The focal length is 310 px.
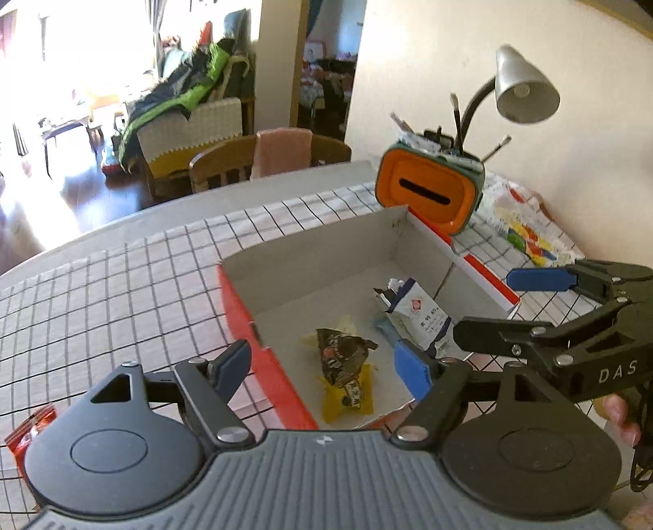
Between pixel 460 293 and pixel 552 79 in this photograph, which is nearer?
pixel 460 293

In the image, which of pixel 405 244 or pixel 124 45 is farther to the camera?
pixel 124 45

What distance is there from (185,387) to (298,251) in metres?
0.28

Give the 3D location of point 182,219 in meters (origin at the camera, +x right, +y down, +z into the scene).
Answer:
(-0.255, -0.092, 0.504)

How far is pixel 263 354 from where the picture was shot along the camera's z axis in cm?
24.3

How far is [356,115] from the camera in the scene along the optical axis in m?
1.14

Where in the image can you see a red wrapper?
(31, 428)

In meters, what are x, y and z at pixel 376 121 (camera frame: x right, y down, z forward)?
(0.201, -0.574, 1.066)

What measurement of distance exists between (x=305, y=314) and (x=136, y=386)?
0.32m

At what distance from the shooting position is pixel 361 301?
1.356 feet

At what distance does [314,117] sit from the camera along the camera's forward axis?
3.11 m

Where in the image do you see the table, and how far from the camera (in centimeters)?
[123,285], 38.2 centimeters

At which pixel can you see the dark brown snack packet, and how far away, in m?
(341,357), 0.275 m

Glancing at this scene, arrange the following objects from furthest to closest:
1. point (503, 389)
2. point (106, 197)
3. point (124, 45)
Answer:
1. point (124, 45)
2. point (106, 197)
3. point (503, 389)

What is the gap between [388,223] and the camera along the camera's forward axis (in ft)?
1.36

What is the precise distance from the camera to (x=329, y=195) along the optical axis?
60.6 cm

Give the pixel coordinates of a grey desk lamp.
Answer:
(525, 88)

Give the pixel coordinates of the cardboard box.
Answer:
(310, 253)

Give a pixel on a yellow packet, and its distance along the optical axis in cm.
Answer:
[347,398], 28.2 cm

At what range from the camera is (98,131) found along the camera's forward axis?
2539 mm

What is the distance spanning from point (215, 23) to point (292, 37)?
1031 mm

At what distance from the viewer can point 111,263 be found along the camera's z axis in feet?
1.34

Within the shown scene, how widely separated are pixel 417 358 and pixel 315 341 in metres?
0.25
